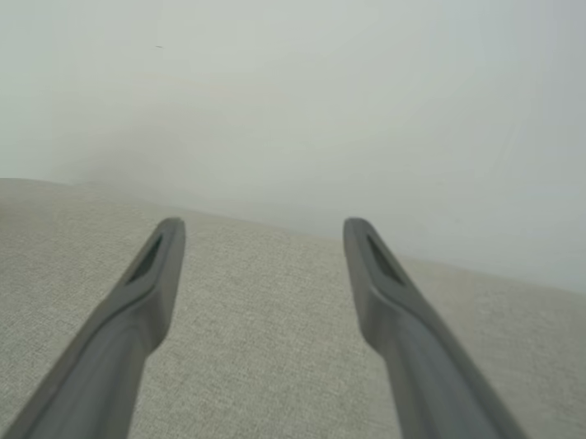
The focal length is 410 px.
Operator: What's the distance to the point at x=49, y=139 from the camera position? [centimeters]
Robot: It's roughly 72.2 cm from the lens.
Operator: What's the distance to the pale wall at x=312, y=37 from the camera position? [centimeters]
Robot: It's roughly 46.9 cm from the lens.
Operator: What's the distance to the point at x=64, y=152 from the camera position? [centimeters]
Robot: It's roughly 72.2 cm from the lens.
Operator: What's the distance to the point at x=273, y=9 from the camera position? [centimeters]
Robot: It's roughly 47.0 cm from the lens.
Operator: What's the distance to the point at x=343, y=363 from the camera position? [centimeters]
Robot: It's roughly 25.8 cm from the lens.
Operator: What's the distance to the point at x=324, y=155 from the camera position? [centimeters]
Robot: It's roughly 53.1 cm from the lens.
